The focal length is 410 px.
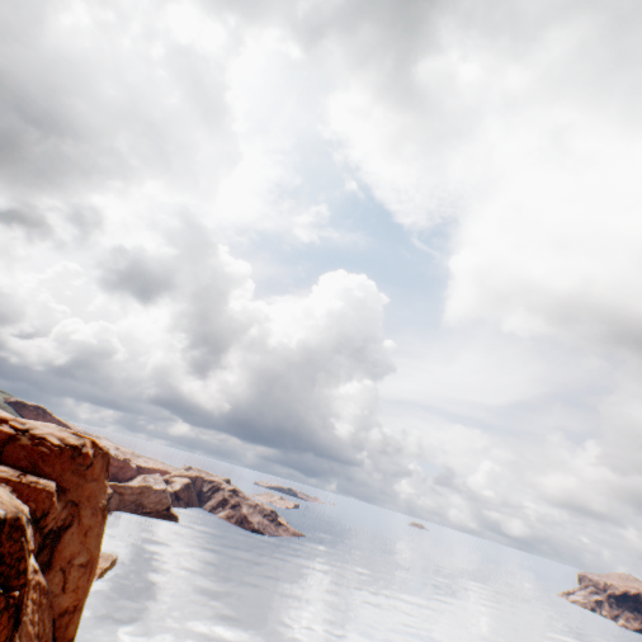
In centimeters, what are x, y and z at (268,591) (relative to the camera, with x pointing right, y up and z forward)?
(-1014, -5018, 7924)

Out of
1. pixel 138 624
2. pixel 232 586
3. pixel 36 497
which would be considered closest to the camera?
pixel 36 497

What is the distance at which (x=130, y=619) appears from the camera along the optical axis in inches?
2096

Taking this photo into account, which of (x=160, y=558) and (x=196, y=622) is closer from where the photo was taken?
(x=196, y=622)

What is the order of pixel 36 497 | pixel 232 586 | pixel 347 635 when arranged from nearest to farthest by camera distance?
pixel 36 497 < pixel 347 635 < pixel 232 586

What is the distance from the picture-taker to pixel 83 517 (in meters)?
45.3

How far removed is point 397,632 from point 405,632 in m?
2.20

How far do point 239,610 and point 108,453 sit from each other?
116ft

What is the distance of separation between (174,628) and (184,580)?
19.1 meters

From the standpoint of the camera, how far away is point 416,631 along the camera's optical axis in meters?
82.0

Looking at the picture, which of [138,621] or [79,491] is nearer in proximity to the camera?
[79,491]

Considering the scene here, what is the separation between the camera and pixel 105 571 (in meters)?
64.6

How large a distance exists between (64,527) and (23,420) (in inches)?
482

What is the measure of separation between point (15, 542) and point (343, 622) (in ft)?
215

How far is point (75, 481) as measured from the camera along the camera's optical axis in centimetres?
4414

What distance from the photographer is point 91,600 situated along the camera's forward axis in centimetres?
5519

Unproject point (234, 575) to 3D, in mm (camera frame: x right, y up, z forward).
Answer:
(-17397, -49547, 82945)

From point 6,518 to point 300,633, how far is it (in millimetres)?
53738

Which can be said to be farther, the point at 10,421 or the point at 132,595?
the point at 132,595

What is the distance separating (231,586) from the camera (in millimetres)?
76061

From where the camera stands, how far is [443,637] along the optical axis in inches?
3270

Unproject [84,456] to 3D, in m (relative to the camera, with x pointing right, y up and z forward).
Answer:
(-26.74, -14.95, 46.00)

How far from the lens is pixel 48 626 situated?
3548 cm
